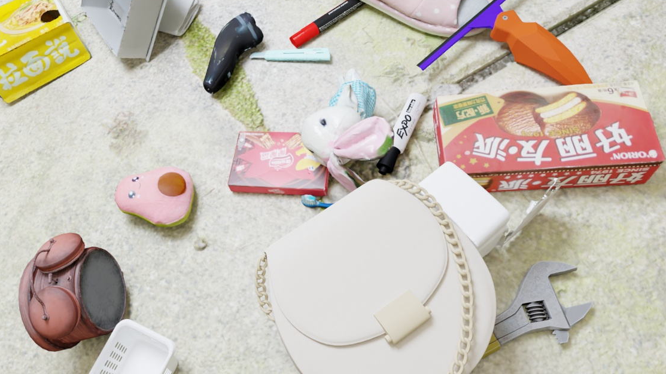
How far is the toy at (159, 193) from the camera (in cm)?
74.0
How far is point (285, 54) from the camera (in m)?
0.833
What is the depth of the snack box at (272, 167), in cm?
74.5
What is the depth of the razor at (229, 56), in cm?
83.9
